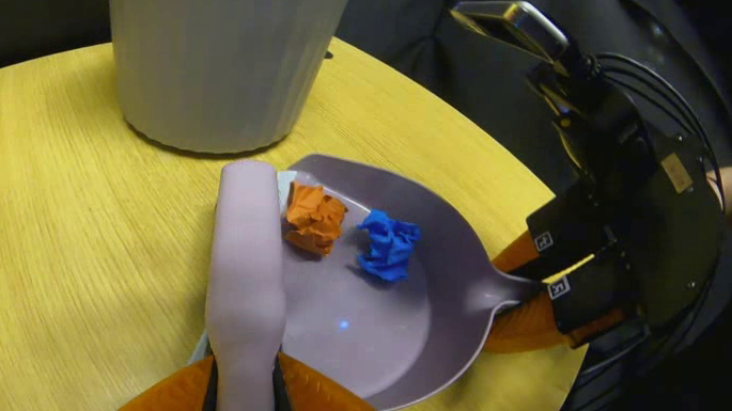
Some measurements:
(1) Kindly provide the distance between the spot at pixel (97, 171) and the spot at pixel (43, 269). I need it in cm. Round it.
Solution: 10 cm
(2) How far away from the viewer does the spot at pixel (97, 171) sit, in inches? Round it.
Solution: 7 in
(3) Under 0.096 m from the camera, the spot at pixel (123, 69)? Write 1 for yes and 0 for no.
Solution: 0
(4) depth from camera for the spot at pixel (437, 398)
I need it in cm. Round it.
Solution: 19 cm
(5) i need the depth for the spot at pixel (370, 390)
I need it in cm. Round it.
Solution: 17 cm
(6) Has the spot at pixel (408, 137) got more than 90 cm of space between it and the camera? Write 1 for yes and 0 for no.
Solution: 0
